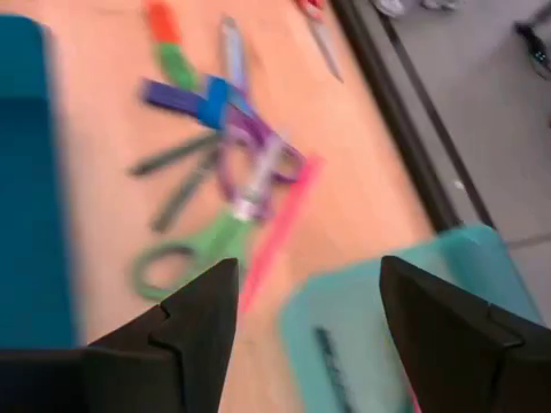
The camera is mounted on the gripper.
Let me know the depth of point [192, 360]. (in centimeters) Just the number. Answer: 6.5
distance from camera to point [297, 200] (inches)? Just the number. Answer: 12.6
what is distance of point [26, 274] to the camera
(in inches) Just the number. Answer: 9.3
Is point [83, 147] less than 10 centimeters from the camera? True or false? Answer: false
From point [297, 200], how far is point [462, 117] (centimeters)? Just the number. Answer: 172.5
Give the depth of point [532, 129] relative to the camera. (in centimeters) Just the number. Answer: 190.3
